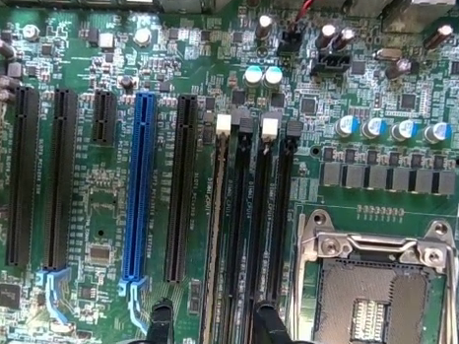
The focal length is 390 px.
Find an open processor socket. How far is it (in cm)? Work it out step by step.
Location: (373, 306)
Opposite edges: (292, 287), (456, 302)
Size in the image = √((456 - 292)² + (302 - 287)²) = 165 px
Physical size ≈ 7.5 cm
Distance from the camera = focal length · physical size / size in the image = 390 · 7.5 / 165 = 17.7 cm
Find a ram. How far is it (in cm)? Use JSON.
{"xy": [216, 233], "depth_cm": 18.8}
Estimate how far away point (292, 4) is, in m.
0.18
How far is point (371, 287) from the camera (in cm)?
18.3
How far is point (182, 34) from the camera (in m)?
0.19
